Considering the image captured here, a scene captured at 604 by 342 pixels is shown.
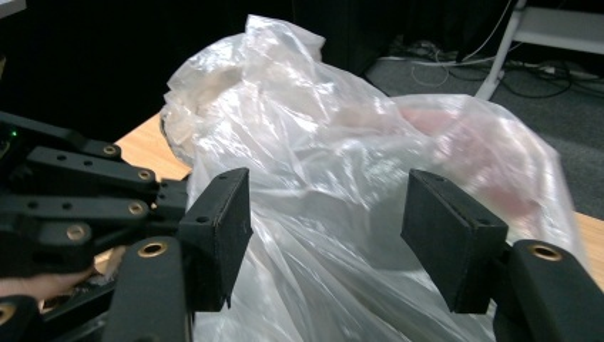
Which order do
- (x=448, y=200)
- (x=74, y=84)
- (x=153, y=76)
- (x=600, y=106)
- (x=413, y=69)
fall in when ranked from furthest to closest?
(x=413, y=69)
(x=600, y=106)
(x=153, y=76)
(x=74, y=84)
(x=448, y=200)

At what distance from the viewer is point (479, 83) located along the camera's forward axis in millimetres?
1644

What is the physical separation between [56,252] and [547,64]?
7.093 ft

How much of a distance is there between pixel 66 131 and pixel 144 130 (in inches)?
19.24

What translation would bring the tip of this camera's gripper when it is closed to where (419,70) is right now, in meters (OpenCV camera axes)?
(0.677, -0.589, 1.680)

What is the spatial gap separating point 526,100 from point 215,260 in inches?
73.23

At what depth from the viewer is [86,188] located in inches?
5.31

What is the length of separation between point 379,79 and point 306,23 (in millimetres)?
545

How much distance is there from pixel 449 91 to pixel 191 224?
71.03 inches

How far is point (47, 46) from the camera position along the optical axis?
2.962ft

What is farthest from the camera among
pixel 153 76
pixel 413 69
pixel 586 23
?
pixel 413 69

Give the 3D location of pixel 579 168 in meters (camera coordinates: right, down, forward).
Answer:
(1.080, -0.007, 1.196)

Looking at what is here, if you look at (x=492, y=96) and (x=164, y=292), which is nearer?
(x=164, y=292)

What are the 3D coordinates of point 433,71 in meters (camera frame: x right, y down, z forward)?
(0.758, -0.566, 1.767)

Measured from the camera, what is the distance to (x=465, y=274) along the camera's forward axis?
0.069 metres

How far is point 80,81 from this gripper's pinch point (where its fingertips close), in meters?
1.181

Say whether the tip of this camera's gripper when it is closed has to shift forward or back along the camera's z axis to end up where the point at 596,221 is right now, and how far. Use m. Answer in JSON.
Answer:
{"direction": "forward", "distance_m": 0.250}

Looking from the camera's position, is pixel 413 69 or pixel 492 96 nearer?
pixel 492 96

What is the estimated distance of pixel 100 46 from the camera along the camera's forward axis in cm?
100.8

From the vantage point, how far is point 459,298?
71 millimetres

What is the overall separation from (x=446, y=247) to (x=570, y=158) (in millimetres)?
1564

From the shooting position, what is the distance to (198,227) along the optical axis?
0.067 m

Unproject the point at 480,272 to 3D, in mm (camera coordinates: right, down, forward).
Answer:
(40, 23, 69)

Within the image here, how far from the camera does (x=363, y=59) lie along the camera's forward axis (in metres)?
1.704

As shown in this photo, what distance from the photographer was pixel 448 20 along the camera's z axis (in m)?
1.733

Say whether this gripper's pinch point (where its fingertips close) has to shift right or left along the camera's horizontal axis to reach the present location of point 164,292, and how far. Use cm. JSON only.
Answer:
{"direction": "left", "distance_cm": 3.2}
